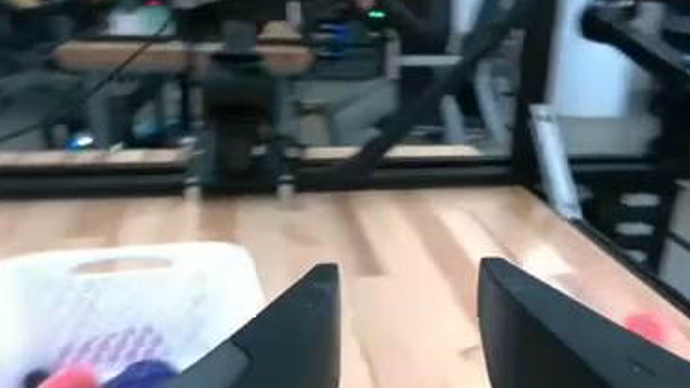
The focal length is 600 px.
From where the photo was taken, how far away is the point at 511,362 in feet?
0.29

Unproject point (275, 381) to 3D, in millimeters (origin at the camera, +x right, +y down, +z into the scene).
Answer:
(-7, 20, 64)

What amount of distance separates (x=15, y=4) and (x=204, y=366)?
499.0cm

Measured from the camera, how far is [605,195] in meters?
0.87

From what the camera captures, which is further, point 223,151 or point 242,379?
point 223,151

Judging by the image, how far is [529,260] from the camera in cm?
62.3

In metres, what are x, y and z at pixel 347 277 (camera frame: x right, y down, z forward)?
(0.003, 0.079, 0.571)

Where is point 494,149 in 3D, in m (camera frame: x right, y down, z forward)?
(0.234, -0.070, 0.939)

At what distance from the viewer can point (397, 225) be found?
70.2 cm

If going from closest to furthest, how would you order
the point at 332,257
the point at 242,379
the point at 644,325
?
the point at 242,379
the point at 644,325
the point at 332,257

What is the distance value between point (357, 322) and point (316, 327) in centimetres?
43.1

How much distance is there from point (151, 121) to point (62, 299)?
112.90 inches

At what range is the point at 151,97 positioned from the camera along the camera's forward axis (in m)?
3.08

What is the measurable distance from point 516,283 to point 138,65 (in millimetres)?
2236

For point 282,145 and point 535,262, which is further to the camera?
point 282,145

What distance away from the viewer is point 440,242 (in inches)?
26.00

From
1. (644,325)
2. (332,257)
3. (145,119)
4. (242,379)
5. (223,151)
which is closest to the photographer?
(242,379)

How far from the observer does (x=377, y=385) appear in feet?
1.39

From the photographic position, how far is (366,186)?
2.654 feet

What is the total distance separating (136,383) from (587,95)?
14.802 ft

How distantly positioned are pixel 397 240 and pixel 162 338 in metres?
0.31

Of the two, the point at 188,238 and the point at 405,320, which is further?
the point at 188,238

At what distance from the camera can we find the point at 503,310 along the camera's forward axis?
0.298 ft
